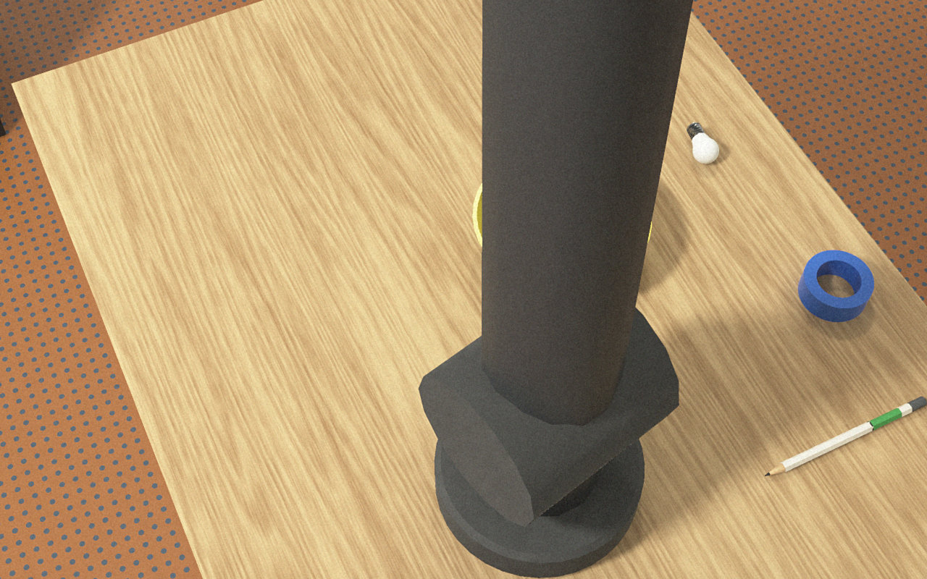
Operator: Please report the distance between the lens and the spot at 576,499.
[a] 78 centimeters [b] 41 centimeters
Robot: [a] 78 centimeters
Operator: Checking: how far is the pencil at pixel 849,436 from my camera right now?
[a] 18 centimeters [b] 85 centimeters [c] 40 centimeters [d] 184 centimeters
Robot: [b] 85 centimeters
Operator: Estimate depth: the bulb at pixel 702,144.
[a] 408 centimeters [b] 837 centimeters [c] 97 centimeters [d] 199 centimeters
Robot: [c] 97 centimeters
Operator: Depth estimate for the spot at 804,281, please.
[a] 553 centimeters [b] 303 centimeters [c] 91 centimeters [d] 166 centimeters
Robot: [c] 91 centimeters
Operator: Any idea how far the pencil at pixel 849,436 is from the bulb at pixel 702,144?
[a] 25 centimeters [b] 38 centimeters [c] 57 centimeters
Robot: [a] 25 centimeters
